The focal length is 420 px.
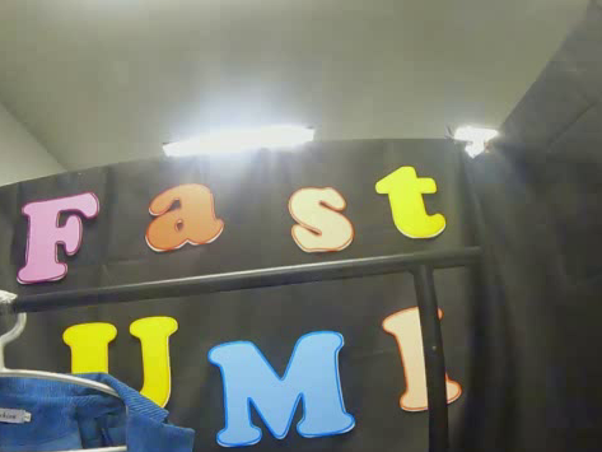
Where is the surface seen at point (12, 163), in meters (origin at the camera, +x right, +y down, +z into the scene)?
(-1.762, -0.551, 2.090)

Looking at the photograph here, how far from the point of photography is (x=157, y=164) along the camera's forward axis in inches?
46.50

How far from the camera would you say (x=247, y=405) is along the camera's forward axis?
2.800 feet

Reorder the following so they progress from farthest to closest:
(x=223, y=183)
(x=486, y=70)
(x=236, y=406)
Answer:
(x=486, y=70) > (x=223, y=183) > (x=236, y=406)

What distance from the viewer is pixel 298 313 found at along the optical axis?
0.990 m

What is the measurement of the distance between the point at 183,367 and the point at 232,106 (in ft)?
7.298

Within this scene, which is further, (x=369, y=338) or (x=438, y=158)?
(x=438, y=158)

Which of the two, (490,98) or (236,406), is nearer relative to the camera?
(236,406)

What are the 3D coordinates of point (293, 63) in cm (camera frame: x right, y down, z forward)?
(0.1, -117.4, 239.8)

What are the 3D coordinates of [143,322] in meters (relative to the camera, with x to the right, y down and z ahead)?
(-0.386, 0.264, 0.920)

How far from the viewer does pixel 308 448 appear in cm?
81.6

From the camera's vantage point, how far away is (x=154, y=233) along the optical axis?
1051 mm

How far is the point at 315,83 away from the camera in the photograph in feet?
8.450

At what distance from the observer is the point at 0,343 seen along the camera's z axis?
28.9 cm

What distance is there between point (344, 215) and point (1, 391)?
1.000m

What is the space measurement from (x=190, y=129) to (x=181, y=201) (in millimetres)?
1873

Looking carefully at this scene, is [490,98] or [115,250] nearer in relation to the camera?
[115,250]

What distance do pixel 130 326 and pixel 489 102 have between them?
3.023 metres

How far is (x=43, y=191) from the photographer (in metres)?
1.082

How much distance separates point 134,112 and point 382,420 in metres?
2.533

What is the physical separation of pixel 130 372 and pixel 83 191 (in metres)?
0.632

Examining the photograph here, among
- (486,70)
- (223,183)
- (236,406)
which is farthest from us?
(486,70)

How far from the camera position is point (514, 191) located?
1025 millimetres
